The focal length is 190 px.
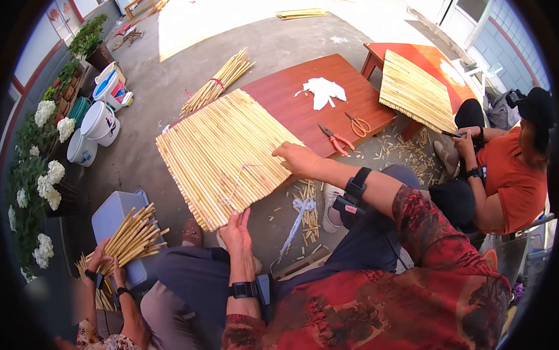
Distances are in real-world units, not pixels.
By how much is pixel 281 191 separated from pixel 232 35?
1.245m

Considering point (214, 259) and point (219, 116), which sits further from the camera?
point (219, 116)

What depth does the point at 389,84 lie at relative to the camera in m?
0.625

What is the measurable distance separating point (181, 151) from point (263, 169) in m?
0.276

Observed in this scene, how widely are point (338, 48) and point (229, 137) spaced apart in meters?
1.091

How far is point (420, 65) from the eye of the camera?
0.691 meters

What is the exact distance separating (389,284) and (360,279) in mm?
58

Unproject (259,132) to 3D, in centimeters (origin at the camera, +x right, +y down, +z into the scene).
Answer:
(-6.6, -14.2, 61.0)

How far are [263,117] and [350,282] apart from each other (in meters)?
0.577

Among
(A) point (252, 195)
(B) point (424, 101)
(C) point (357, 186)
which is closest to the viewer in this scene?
(C) point (357, 186)

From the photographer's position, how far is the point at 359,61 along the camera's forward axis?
1036 mm

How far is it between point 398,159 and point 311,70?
619mm

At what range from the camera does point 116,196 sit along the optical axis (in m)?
0.638

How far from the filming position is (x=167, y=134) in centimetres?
57.0

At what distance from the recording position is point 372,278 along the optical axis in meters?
0.214

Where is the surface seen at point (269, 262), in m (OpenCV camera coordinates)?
(-0.042, 0.358, 0.698)

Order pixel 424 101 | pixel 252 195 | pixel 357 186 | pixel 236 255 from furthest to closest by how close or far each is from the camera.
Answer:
1. pixel 424 101
2. pixel 252 195
3. pixel 236 255
4. pixel 357 186

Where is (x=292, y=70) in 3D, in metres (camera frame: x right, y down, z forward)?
(0.059, -0.471, 0.743)

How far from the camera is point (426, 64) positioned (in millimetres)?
705

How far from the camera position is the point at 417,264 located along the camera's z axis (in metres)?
0.188

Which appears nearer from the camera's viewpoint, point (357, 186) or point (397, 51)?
point (357, 186)

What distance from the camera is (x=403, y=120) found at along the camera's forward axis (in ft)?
2.842

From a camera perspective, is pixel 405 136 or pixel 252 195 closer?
pixel 252 195
